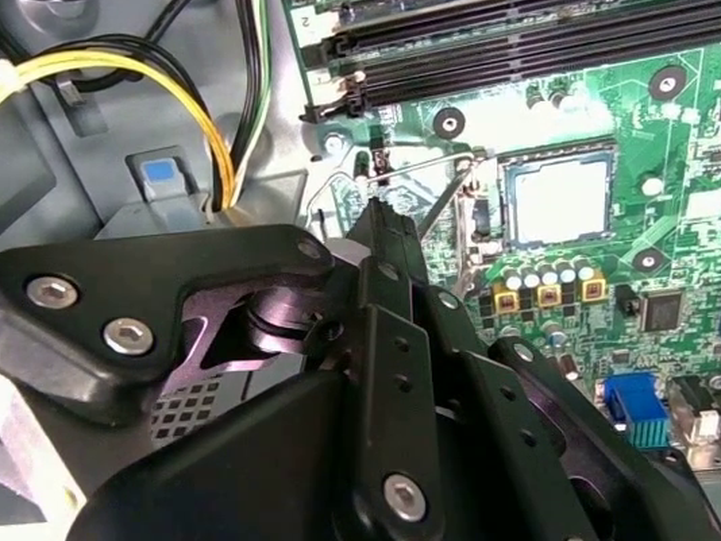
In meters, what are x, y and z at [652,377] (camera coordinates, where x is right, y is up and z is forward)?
(0.142, -0.052, 0.263)

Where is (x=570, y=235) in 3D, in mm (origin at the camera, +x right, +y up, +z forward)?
(84, 14, 217)

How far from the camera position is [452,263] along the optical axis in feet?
0.764

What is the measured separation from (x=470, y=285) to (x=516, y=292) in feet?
0.065

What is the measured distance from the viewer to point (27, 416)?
0.222 ft

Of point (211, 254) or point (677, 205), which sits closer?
point (211, 254)

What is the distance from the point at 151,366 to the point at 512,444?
55mm

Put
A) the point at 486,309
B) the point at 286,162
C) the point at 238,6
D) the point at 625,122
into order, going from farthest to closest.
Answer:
the point at 486,309 > the point at 286,162 > the point at 625,122 > the point at 238,6

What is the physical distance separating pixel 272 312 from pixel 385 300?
0.079 ft

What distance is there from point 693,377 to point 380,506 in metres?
0.260

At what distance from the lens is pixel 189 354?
9.7 cm

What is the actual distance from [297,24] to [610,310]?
18.0 cm

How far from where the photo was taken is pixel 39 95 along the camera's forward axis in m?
0.206

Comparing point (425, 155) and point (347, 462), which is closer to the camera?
point (347, 462)

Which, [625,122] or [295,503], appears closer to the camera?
[295,503]

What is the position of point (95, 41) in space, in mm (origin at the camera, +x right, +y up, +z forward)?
(-70, 61, 138)

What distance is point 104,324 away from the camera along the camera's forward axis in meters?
0.072

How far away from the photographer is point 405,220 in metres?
0.166

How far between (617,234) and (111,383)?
0.686ft

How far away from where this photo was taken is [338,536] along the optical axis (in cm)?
6.4

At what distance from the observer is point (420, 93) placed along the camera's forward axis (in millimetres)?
188

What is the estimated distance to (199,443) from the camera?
0.220ft

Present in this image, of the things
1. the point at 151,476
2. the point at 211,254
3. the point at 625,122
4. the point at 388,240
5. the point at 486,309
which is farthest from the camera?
the point at 486,309
